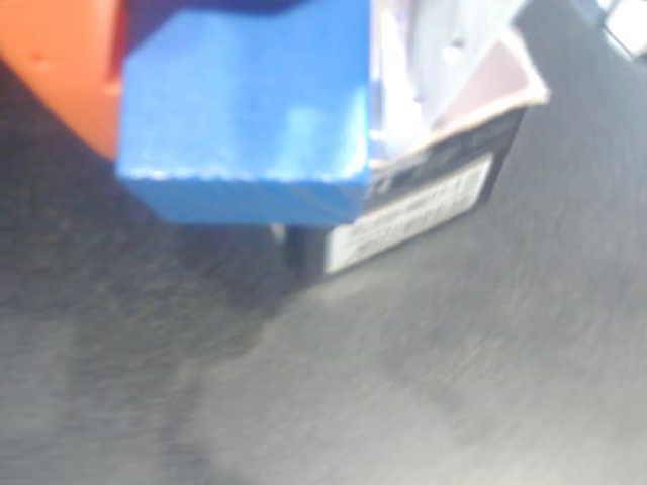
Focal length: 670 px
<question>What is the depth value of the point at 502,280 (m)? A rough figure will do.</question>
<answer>Somewhere near 0.18 m.</answer>
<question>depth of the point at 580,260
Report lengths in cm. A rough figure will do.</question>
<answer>Depth: 19 cm.</answer>
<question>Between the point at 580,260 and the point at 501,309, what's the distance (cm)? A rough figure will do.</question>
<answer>Estimated: 3 cm.</answer>
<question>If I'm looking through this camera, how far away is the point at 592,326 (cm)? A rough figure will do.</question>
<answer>Approximately 18 cm.</answer>
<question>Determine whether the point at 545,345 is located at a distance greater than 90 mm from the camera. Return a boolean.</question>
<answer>True</answer>
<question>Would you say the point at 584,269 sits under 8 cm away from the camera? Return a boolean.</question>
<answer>False</answer>
